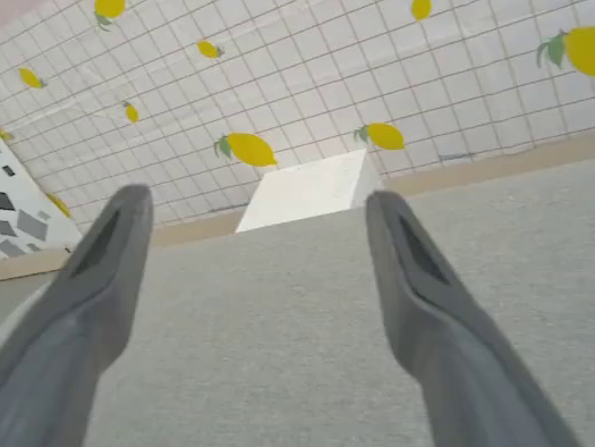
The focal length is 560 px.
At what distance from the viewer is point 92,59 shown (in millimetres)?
1014

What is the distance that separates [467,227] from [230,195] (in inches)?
31.68

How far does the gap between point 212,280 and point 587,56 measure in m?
0.644

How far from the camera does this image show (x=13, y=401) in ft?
0.214

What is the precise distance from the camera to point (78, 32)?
98.2 cm

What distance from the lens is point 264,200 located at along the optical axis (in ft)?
3.373

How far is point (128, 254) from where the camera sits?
0.301ft

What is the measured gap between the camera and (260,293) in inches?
17.27

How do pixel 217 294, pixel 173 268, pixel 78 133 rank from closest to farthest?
pixel 217 294
pixel 173 268
pixel 78 133

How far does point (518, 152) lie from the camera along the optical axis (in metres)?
0.933

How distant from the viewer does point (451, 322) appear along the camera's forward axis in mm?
82

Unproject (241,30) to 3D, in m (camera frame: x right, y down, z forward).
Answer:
(-0.091, -0.322, 0.902)

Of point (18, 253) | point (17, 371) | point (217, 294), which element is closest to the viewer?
point (17, 371)

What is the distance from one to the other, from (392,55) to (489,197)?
0.511 metres

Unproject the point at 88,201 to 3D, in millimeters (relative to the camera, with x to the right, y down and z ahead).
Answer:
(-493, -50, 1292)

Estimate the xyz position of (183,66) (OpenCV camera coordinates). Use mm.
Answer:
(-206, -284, 976)

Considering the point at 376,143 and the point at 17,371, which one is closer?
the point at 17,371

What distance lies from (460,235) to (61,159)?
1.055 metres

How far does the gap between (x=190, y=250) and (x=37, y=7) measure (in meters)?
0.701

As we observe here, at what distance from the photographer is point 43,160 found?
1.237 metres

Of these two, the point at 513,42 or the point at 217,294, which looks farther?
the point at 513,42

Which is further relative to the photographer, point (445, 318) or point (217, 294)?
point (217, 294)

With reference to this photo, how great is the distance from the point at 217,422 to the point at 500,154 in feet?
2.431
